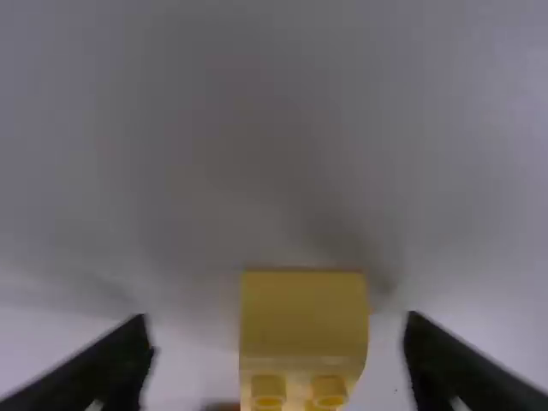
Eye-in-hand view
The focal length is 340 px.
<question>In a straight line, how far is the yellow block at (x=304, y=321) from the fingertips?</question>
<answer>I estimate 0.016 m.</answer>
